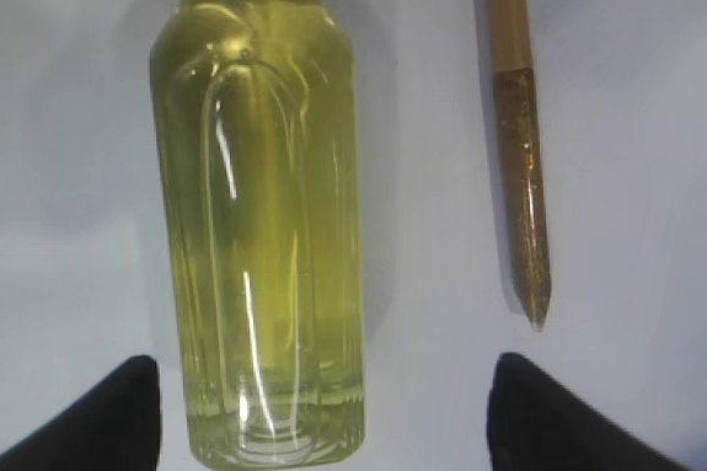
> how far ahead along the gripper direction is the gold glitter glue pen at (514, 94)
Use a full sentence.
The along-axis distance from the fingertips to the gold glitter glue pen works out to 0.116 metres.
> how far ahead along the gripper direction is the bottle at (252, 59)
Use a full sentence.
The along-axis distance from the fingertips to the bottle works out to 0.069 metres.
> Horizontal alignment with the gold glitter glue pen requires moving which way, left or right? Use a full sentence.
In the photo, the gold glitter glue pen is found to the right of the gripper.
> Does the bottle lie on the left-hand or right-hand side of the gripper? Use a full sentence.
To bring the tool in line with the bottle, nudge it left.
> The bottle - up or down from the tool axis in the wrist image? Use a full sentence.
Per the wrist feed, pointing the jaws at the bottle needs a move up.
